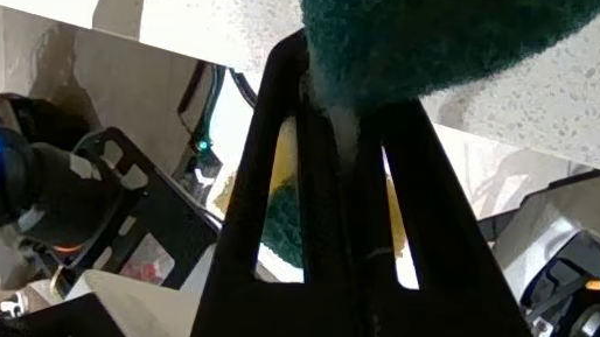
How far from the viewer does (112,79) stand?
94.54 inches

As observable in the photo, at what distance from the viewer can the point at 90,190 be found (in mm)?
681

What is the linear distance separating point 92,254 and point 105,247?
13 mm

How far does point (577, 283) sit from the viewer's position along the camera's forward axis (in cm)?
108.1

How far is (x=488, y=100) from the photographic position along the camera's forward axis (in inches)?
15.83

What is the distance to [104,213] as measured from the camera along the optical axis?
693 millimetres

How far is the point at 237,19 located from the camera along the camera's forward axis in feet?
1.794

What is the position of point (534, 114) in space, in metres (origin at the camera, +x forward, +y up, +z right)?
(0.384, 0.028, 0.117)

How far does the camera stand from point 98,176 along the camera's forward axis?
27.55 inches

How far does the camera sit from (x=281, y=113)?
110mm

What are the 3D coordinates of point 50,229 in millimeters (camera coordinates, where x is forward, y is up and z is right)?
(663, -53, -222)

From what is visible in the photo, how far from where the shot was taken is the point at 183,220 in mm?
672

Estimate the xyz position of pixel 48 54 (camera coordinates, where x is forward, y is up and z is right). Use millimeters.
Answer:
(2696, 421, -931)
